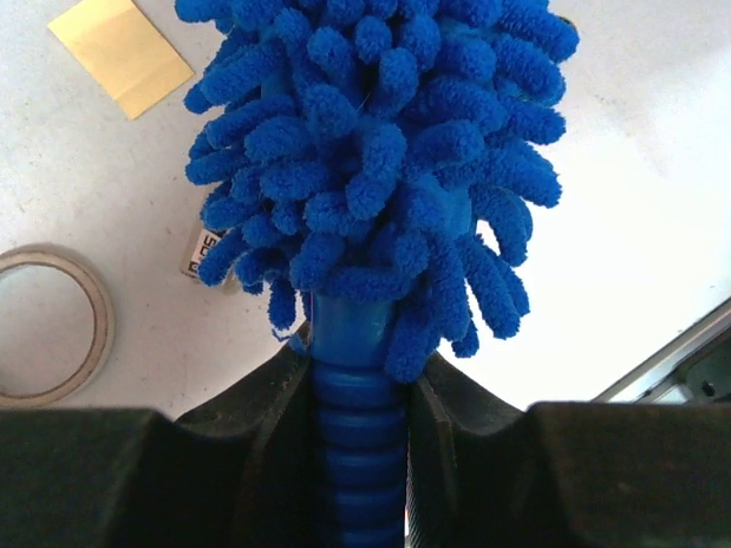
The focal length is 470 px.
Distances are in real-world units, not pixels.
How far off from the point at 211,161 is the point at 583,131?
0.29 meters

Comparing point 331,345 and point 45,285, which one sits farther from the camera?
point 45,285

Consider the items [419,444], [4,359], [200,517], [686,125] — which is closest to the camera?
[200,517]

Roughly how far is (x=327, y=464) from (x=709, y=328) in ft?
1.02

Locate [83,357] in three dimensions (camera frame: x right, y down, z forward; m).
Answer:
(-0.172, 0.051, 0.279)

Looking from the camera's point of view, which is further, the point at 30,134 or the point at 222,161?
the point at 30,134

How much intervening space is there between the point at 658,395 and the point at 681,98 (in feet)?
0.67

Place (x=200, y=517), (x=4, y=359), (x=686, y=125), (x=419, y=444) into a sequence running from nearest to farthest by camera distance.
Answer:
(x=200, y=517)
(x=419, y=444)
(x=4, y=359)
(x=686, y=125)

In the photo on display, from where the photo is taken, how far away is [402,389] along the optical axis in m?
0.11

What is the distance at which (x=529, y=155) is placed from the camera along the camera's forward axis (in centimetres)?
10.5

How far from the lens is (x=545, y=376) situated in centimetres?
29.8

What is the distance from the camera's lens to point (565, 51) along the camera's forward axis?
0.317 feet

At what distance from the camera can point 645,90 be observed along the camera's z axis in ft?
1.05

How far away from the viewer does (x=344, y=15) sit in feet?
0.30

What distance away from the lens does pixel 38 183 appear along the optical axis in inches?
11.33

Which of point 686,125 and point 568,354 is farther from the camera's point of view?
point 686,125

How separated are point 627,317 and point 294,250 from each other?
274 mm

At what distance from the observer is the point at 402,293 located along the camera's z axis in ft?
0.33

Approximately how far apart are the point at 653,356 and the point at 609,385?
37 mm

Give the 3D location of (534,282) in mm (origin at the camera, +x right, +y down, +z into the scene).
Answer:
(110, 6, 303)

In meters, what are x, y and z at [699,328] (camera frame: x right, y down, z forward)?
(0.224, 0.037, 0.308)

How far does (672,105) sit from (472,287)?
31.2 centimetres

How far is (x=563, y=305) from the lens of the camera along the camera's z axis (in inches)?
11.92
